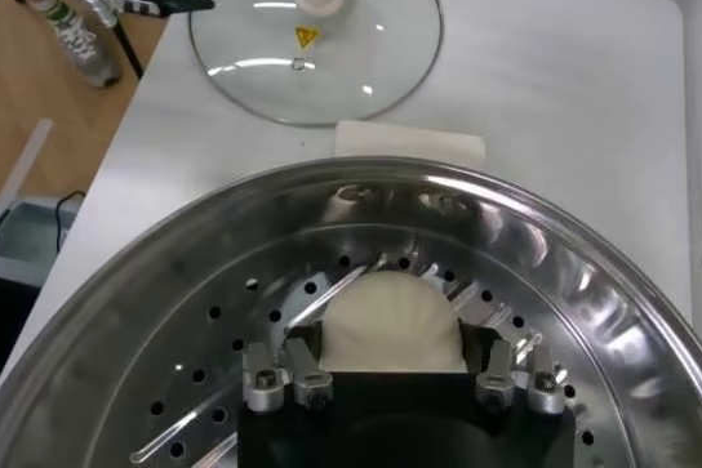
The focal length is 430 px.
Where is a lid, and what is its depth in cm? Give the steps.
Pixel: (314, 52)
Edges: (199, 59), (435, 59)
Span in the image = 435 - 199 = 236 px
Real span: about 25.5 cm
Distance = focal length * real span / span in the image = 430 * 25.5 / 236 = 46.5 cm
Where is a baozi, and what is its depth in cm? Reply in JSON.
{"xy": [390, 322], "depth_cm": 22.8}
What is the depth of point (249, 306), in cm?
23.5
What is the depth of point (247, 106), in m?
0.44
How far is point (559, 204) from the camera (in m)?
0.44
